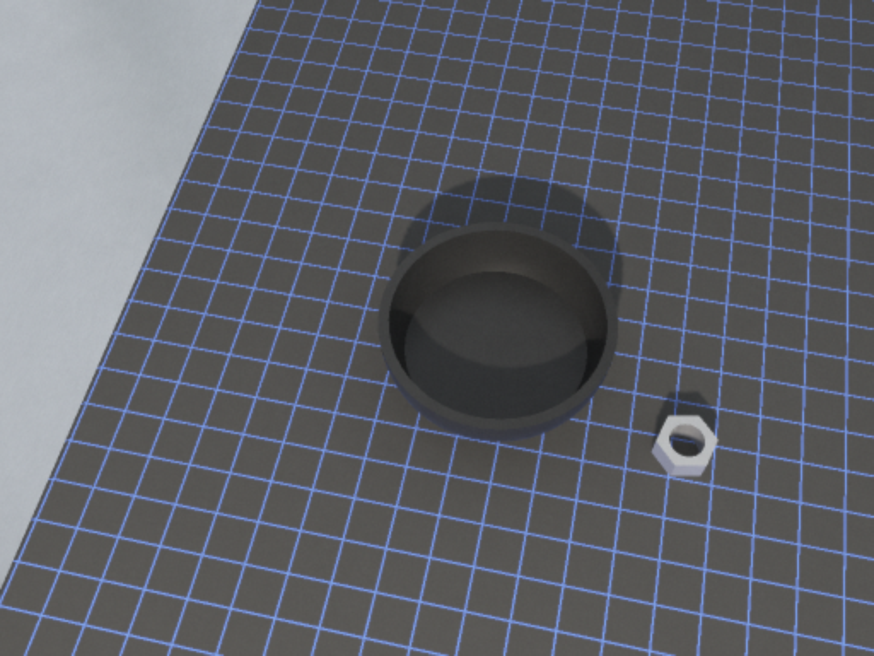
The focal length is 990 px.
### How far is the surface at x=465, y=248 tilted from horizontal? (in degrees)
82

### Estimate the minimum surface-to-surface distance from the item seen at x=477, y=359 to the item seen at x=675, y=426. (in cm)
2.7

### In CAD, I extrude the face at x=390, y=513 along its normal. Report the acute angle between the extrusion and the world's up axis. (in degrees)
0

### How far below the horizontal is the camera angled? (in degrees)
60

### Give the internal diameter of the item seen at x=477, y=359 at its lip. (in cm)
8.0

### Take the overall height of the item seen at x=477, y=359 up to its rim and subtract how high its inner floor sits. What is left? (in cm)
2.1

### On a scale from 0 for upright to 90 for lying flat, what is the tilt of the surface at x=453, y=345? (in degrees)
90

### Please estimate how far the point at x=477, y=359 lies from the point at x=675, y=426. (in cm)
7.7

